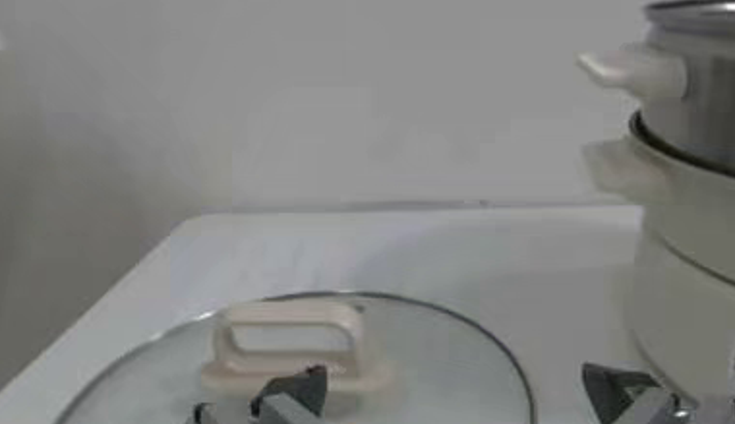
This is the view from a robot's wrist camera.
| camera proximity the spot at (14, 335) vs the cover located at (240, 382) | The cover located at (240, 382). |
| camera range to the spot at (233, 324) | 38 cm. |
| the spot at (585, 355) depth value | 42 cm. |
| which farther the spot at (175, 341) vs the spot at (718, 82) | The spot at (175, 341). |
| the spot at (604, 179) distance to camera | 37 cm. |
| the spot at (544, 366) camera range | 41 cm. |
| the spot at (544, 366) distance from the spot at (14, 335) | 71 cm. |
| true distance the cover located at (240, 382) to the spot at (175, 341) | 10 cm. |
